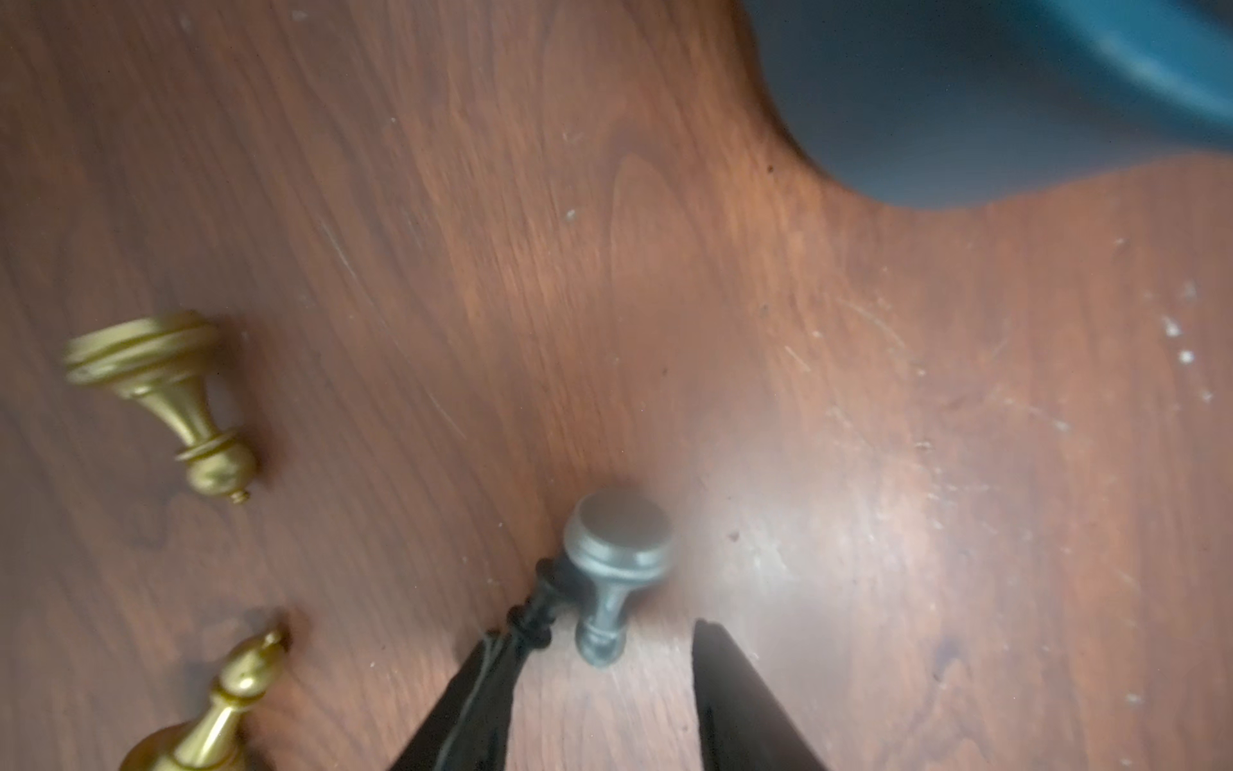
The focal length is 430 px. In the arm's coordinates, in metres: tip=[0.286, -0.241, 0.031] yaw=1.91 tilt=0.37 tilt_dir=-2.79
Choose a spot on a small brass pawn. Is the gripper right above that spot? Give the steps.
Small brass pawn: pixel (199, 745)
Spot straight below the gripper: (610, 601)
Gap right in the image ≈ -0.102 m
Gap up in the image ≈ -0.033 m
Image right, in the arm's axes = (cos(yaw), sin(yaw)) = (cos(1.91), sin(1.91)) = (-0.333, 0.943)
Image up, in the arm's axes = (-sin(yaw), cos(yaw)) = (-0.943, -0.333)
Move = gap right · image right + gap up · image up = -0.102 · (-0.333, 0.943) + (-0.033) · (-0.943, -0.333) = (0.065, -0.085) m
New position = tip + move = (0.286, -0.241) + (0.065, -0.085) = (0.351, -0.326) m
Distance to move = √(0.065² + (-0.085)²) = 0.107 m
Lined up (within 0.02 m)? 0.107 ≥ 0.02, so no
